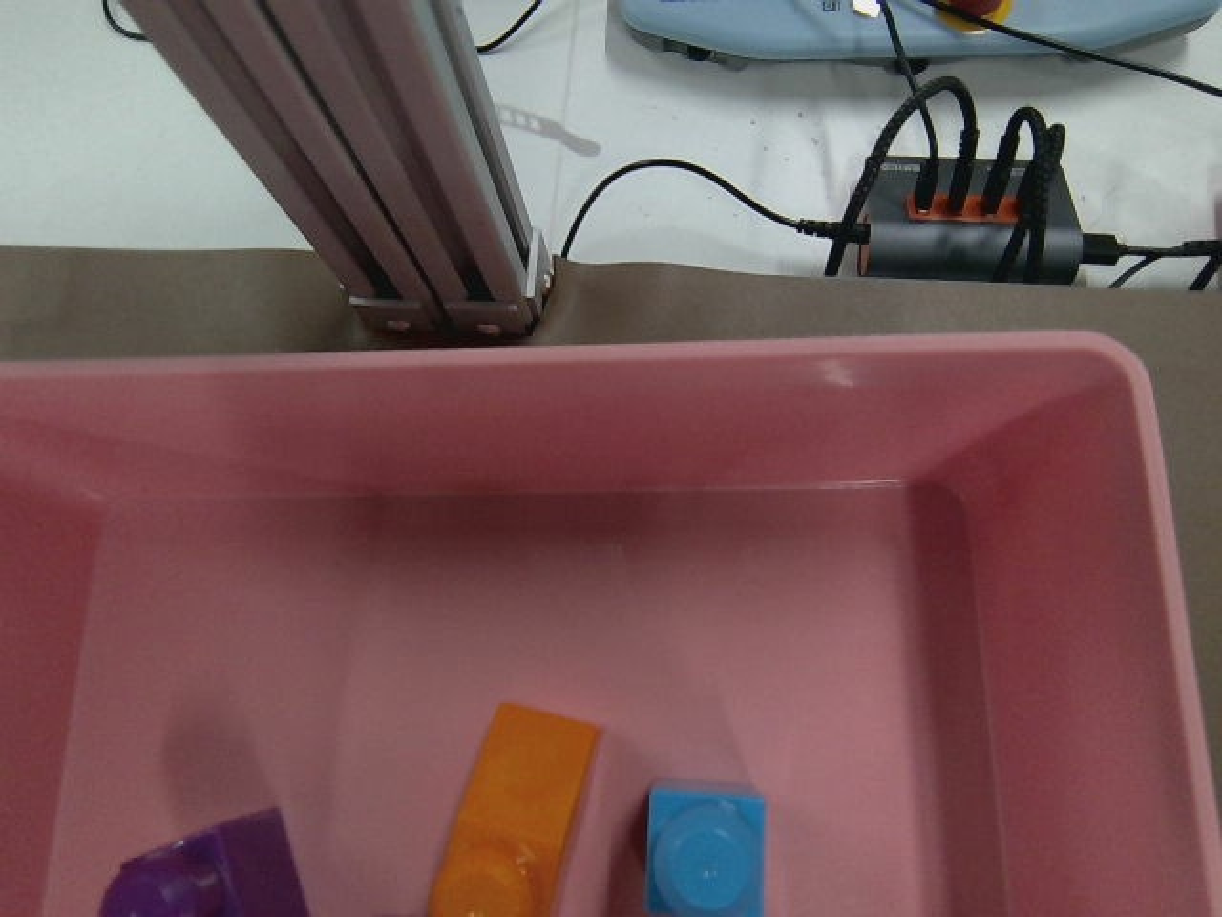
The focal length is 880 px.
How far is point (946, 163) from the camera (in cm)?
41.5
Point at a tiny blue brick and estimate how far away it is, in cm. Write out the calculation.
Position in the image: (711, 810)
Endpoints: (647, 848), (763, 852)
Size in the image = sqrt((763 - 647)**2 + (852 - 848)**2) = 116 px
Actual size ~ 2.9 cm
Depth = focal length * actual size / size in the image = 880 * 2.9 / 116 = 22.0 cm
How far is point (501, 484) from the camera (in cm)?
30.1
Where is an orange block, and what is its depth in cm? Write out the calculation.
Position in the image: (516, 820)
Endpoints: (460, 806), (569, 836)
Size in the image = sqrt((569 - 460)**2 + (836 - 806)**2) = 113 px
Actual size ~ 3.1 cm
Depth = focal length * actual size / size in the image = 880 * 3.1 / 113 = 24.1 cm
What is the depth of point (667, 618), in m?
0.290
